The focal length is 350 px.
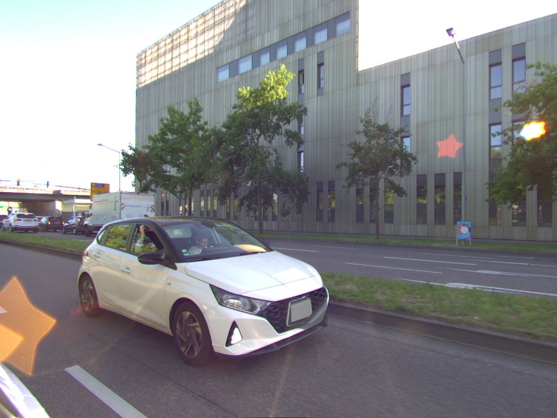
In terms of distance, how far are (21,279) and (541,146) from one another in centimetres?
1980

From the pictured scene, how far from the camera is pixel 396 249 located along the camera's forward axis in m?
17.4

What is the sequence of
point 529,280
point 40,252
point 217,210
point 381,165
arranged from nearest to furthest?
point 529,280, point 40,252, point 381,165, point 217,210

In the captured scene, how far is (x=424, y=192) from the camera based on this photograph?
2600cm

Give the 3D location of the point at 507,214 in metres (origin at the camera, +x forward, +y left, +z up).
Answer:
(22.28, -14.84, -0.35)

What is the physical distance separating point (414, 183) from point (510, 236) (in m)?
7.20

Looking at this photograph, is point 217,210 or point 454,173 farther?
point 217,210

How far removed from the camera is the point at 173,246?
6.03m

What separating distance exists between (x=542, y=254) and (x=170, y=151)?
28.8 meters

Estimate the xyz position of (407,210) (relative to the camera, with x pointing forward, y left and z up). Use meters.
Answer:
(26.64, -9.97, -0.14)

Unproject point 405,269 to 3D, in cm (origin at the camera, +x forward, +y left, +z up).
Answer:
(932, -341, -158)

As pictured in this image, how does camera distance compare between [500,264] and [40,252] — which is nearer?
[500,264]

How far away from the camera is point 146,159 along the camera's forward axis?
38.8 m

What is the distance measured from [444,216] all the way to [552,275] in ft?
55.6

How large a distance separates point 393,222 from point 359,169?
8.31m

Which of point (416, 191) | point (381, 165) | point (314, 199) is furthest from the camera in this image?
point (314, 199)

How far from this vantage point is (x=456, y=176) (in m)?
24.3

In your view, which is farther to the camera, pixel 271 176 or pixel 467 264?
pixel 271 176

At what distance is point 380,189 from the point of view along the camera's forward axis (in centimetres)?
2316

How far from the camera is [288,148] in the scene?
114ft

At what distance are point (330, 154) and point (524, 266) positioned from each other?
22202 millimetres

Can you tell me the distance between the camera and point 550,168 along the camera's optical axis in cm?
1766

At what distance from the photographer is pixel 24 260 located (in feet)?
39.0
